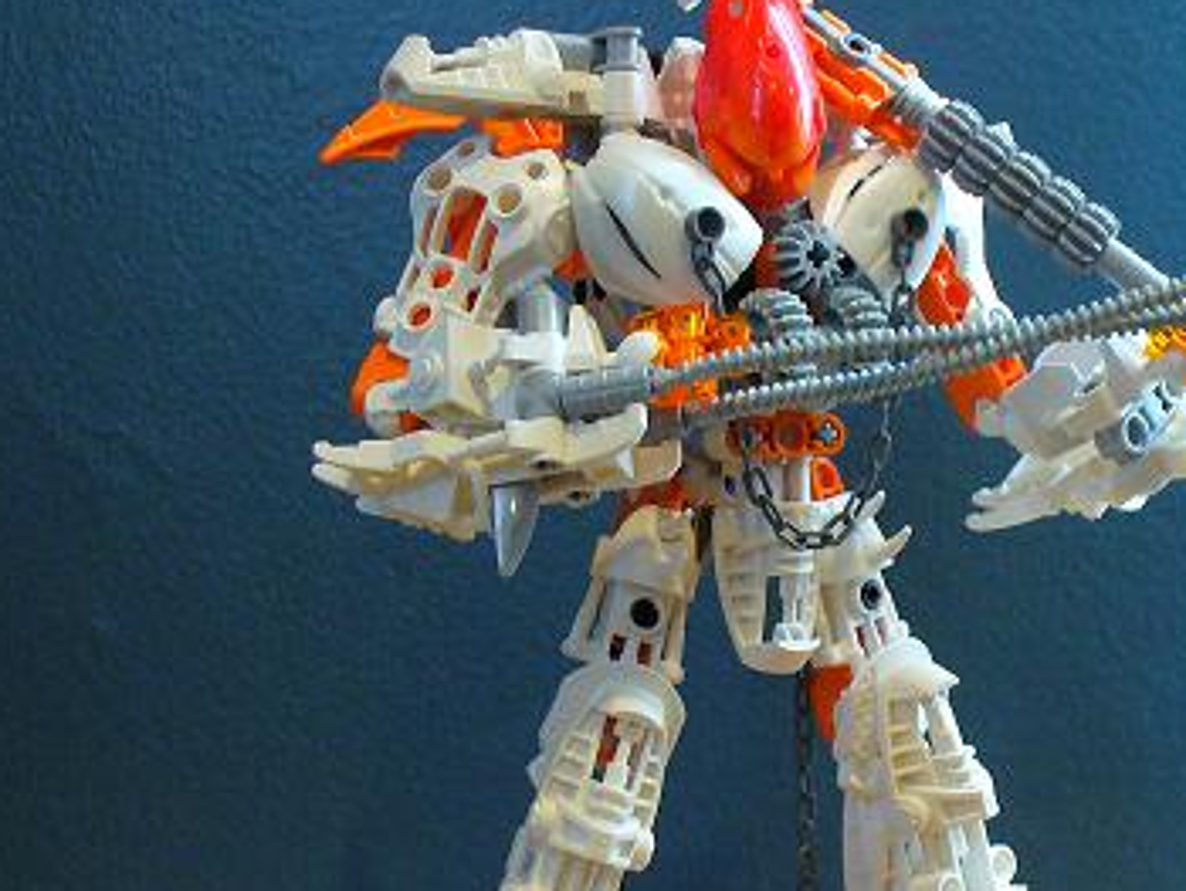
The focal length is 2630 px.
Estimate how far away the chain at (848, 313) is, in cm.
49.5
